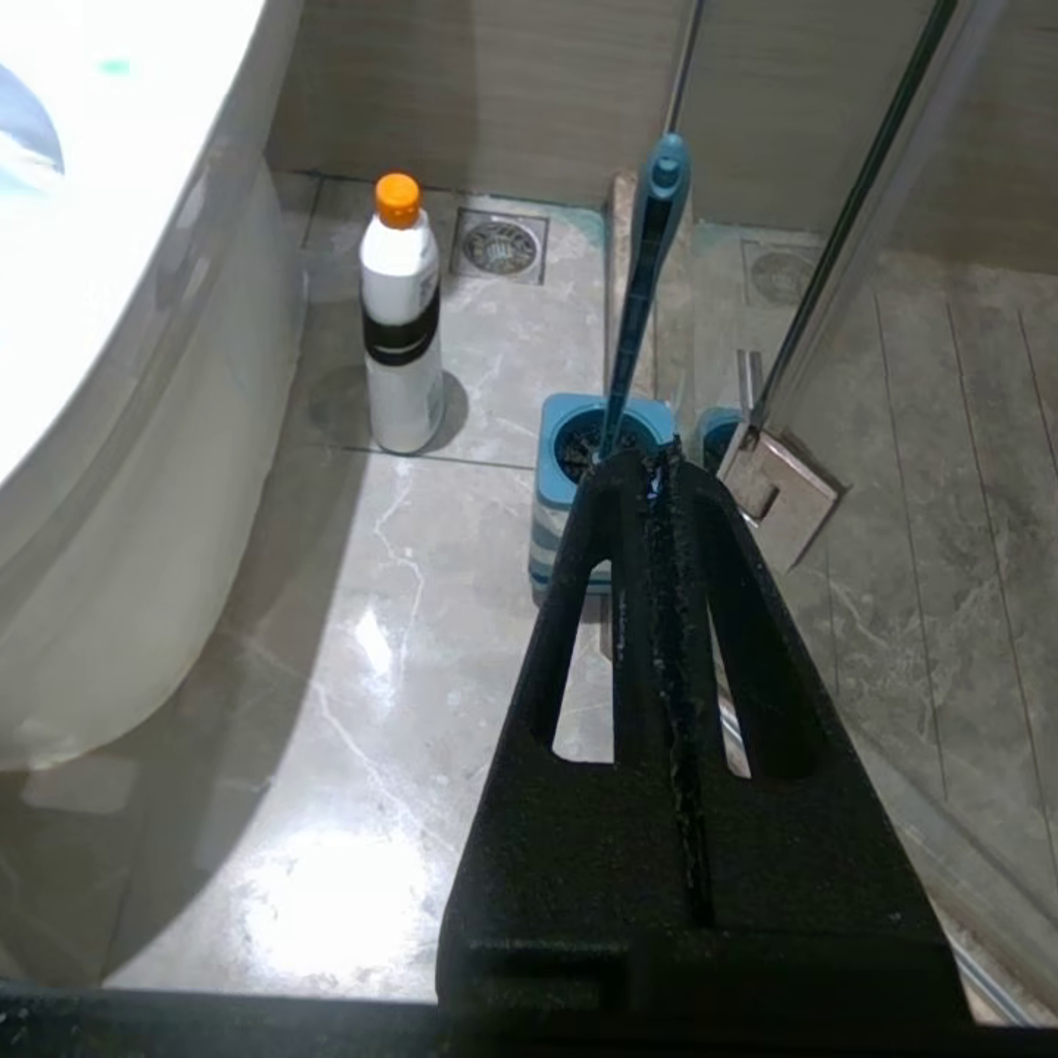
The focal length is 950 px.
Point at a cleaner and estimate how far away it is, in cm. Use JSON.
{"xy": [398, 254], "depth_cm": 69.8}
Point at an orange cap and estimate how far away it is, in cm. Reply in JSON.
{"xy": [398, 193], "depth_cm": 68.1}
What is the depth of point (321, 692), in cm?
75.9
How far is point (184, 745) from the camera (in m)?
0.72
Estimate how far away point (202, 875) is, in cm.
68.3
